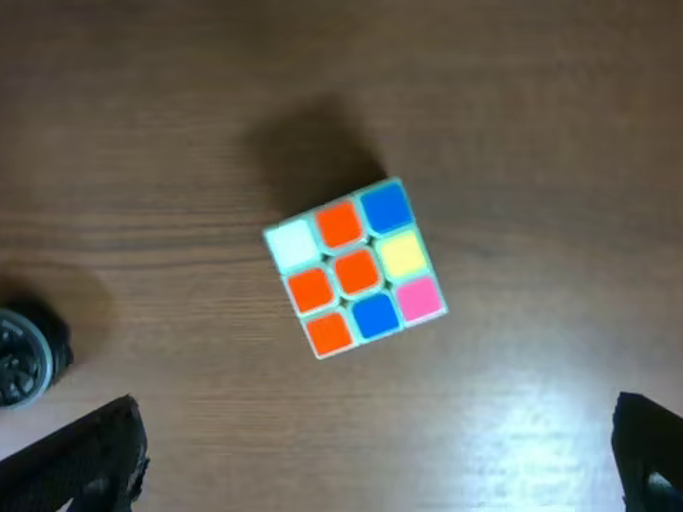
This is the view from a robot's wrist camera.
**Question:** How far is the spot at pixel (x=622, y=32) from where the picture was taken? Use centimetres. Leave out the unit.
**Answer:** 21.2

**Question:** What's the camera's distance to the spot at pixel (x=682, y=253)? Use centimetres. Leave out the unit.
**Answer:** 22.7

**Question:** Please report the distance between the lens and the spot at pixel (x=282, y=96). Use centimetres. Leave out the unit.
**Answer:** 22.3

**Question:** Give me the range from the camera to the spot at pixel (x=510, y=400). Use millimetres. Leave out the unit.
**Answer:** 244

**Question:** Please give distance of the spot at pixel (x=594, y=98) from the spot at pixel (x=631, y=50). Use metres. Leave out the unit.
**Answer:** 0.028

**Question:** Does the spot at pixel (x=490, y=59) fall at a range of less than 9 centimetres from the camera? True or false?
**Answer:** false

